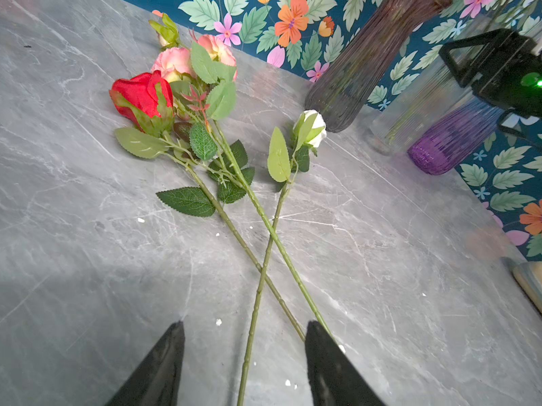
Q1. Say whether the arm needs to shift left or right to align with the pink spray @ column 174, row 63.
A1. Left.

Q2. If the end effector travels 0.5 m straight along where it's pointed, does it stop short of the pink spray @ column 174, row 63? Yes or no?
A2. No.

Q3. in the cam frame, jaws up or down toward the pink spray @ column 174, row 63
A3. Up.

